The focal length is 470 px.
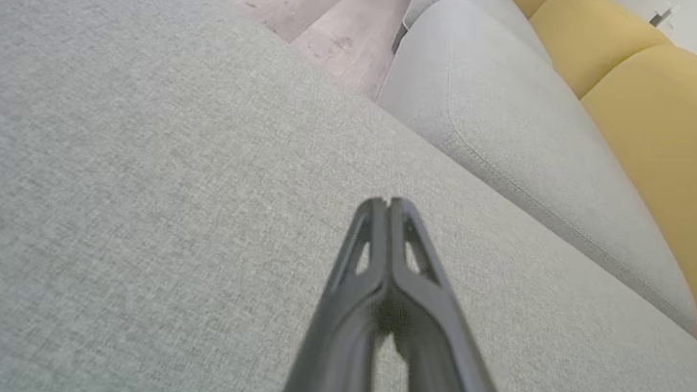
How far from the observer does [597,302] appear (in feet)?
1.202

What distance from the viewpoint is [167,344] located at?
0.157 m

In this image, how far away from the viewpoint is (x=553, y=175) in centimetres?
65.1

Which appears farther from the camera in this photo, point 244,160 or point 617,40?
point 617,40

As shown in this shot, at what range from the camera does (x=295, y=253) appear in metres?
0.213

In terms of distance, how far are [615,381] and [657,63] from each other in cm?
138.6

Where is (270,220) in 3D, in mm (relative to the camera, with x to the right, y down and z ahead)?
(-35, 11, 218)

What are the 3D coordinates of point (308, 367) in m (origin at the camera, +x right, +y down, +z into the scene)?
(-0.005, 0.023, 0.066)

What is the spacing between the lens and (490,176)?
598 millimetres

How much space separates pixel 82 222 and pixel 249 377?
0.078m

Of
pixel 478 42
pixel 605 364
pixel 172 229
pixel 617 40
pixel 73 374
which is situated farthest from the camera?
pixel 617 40

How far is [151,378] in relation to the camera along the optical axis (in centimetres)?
14.8

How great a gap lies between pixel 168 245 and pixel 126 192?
2.7 centimetres

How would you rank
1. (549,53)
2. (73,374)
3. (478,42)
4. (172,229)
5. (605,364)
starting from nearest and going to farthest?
1. (73,374)
2. (172,229)
3. (605,364)
4. (478,42)
5. (549,53)

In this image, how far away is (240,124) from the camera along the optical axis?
0.256 metres

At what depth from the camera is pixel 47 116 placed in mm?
190

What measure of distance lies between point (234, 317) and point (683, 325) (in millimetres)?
763

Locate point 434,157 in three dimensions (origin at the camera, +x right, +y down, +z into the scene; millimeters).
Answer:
(73, -33, 399)

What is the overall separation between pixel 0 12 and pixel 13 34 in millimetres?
17

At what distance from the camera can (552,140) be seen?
2.415 feet

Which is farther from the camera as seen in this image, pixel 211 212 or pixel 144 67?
pixel 144 67

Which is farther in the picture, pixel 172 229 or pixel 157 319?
pixel 172 229
